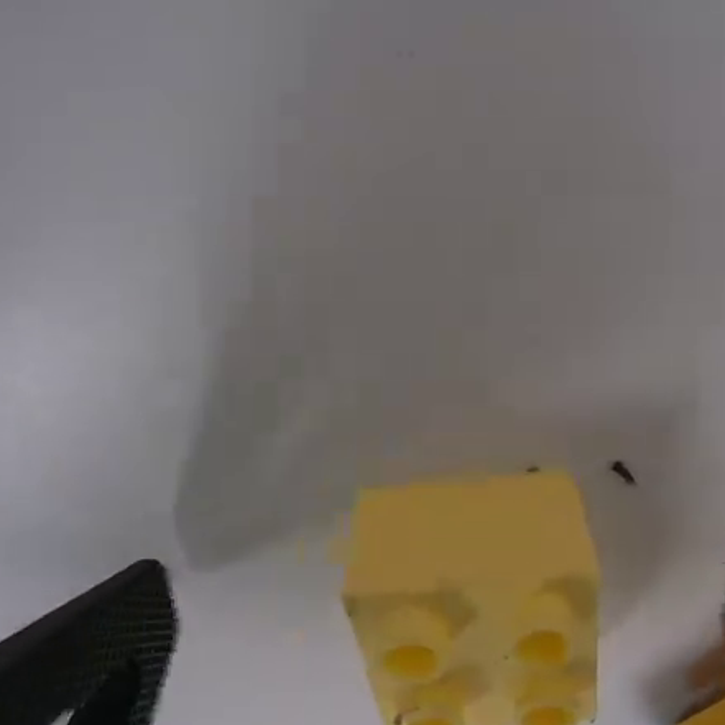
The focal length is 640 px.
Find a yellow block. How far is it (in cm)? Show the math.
Location: (472, 559)
Edge pixels: (350, 624), (597, 596)
Size in pixels = √((597 − 350)² + (624 − 596)²) = 249 px
True size ≈ 2.9 cm
Distance from the camera = focal length × true size ÷ size in pixels = 640 × 2.9 ÷ 249 = 7.5 cm
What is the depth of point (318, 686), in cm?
12.1
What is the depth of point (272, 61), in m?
0.064
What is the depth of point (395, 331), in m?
0.081
